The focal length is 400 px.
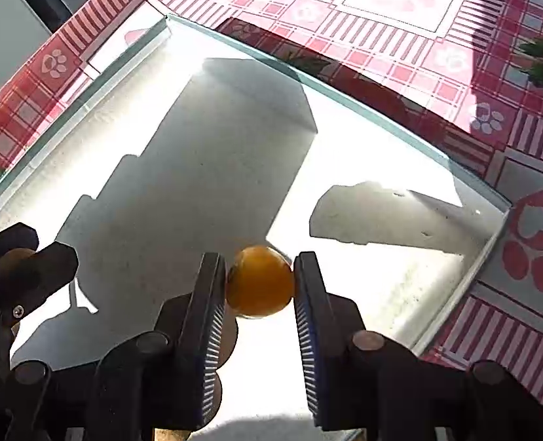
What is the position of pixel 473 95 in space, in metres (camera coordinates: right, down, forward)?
(0.105, -0.061, 0.181)

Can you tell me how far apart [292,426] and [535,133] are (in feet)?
0.566

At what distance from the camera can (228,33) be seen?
0.239 meters

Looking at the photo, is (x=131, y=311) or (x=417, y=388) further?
(x=131, y=311)

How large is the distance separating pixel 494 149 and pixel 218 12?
0.199 m

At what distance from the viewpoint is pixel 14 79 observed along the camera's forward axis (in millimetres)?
199

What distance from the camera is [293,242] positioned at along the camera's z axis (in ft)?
0.568

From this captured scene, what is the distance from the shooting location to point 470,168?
0.169 m

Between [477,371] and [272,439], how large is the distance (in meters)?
0.101

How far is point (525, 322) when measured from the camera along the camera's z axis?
0.139 meters

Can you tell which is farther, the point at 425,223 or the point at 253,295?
the point at 425,223

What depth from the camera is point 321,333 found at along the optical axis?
86mm

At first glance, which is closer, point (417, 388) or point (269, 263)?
point (417, 388)

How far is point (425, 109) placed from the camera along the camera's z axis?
0.185m

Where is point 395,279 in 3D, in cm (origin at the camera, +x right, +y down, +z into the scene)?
(5.0, 2.5, 15.7)

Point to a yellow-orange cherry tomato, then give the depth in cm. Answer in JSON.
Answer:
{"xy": [261, 282], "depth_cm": 11.6}

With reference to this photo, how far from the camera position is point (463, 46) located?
0.632ft

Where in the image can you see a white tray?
(398,124)

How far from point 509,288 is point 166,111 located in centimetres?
19.7
